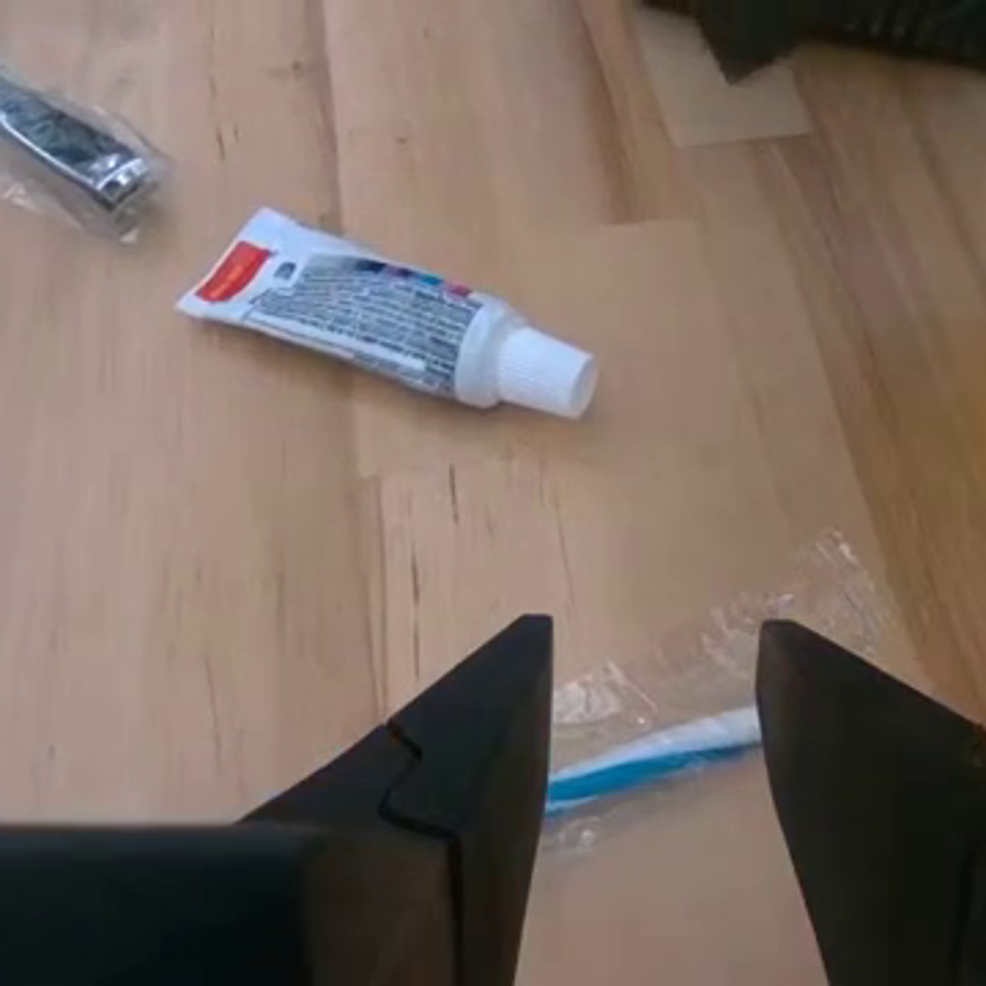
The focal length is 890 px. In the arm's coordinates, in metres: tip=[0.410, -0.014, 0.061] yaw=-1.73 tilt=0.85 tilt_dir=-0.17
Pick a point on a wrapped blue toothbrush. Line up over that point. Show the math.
Wrapped blue toothbrush: pixel (653, 746)
Where the gripper would land: (642, 756)
Error right in the picture ≈ 0.002 m
Error up in the picture ≈ 0.001 m
Picture right, in the arm's axes = (cos(yaw), sin(yaw)) = (cos(-1.73), sin(-1.73)) = (-0.159, -0.987)
Picture up, in the arm's axes = (-sin(yaw), cos(yaw)) = (0.987, -0.159)
Move = error right × picture right + error up × picture up = 0.002 × (-0.159, -0.987) + 0.001 × (0.987, -0.159) = (0.001, -0.002) m
Goal = tip + move = (0.410, -0.014) + (0.001, -0.002) = (0.411, -0.016) m
Length of the move = √(0.001² + (-0.002)²) = 0.002 m
Lined up before the move (within 0.02 m)? 0.002 < 0.02, so yes
